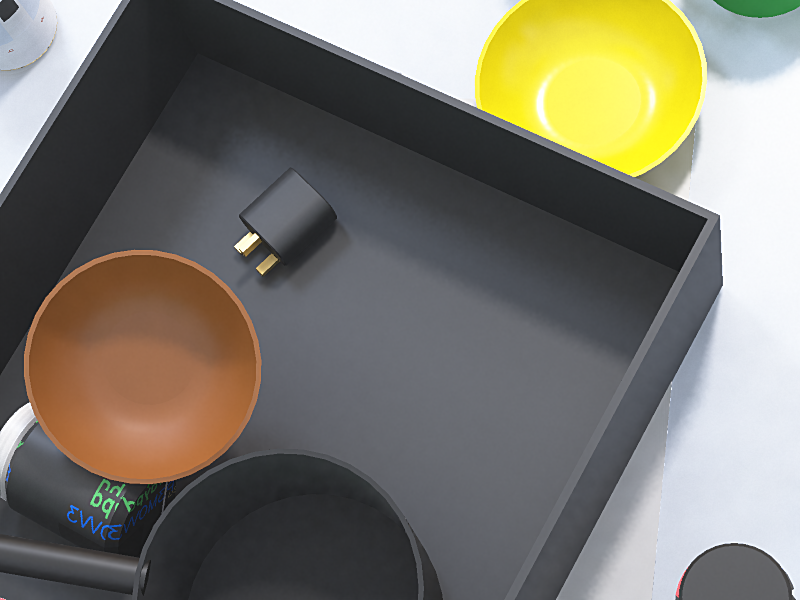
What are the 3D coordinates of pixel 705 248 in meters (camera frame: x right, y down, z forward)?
(0.175, -0.029, 1.106)

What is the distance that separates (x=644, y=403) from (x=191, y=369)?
0.276m

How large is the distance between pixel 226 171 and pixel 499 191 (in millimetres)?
186

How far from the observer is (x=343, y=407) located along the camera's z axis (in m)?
1.226

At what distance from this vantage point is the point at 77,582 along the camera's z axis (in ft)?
3.670

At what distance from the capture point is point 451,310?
4.053ft

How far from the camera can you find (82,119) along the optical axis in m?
1.226

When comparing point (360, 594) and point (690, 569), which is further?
point (360, 594)

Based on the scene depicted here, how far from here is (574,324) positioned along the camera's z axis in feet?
3.997

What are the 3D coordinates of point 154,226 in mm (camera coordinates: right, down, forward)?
(-164, -49, 1291)

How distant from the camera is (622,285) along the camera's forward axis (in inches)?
48.08

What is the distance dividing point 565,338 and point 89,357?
11.67 inches

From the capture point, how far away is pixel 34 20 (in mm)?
1318

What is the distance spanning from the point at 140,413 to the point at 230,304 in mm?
95

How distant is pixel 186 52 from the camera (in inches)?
51.69

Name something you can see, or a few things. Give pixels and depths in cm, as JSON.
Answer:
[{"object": "jar", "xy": [74, 492], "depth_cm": 116.3}, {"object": "plug", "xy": [285, 220], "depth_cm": 124.0}]

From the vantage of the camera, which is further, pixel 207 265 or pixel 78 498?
pixel 207 265
